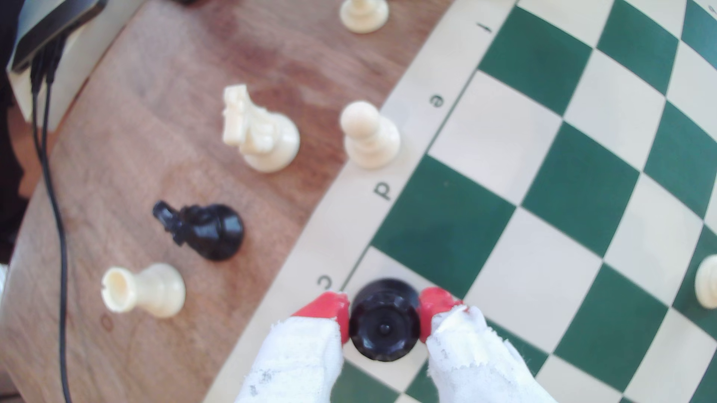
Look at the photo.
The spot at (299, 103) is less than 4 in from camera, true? No
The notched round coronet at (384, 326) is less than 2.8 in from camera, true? No
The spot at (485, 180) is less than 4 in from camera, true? No
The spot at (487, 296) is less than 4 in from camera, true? No
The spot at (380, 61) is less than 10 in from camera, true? Yes
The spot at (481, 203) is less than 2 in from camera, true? No
